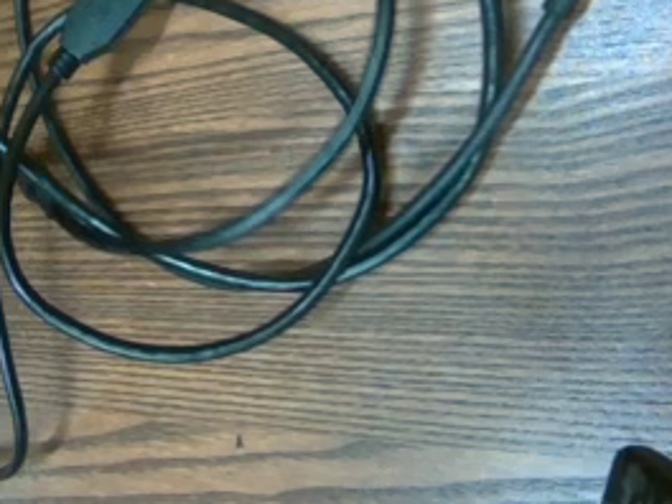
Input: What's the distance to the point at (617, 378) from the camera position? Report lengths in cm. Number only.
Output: 21.1
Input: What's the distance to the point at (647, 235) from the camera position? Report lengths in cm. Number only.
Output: 20.1
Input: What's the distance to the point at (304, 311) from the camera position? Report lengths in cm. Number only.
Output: 23.0
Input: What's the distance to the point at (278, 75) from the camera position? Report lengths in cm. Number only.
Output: 22.8
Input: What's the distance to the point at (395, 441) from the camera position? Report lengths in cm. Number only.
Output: 23.9
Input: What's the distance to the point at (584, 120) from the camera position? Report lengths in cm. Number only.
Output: 20.1
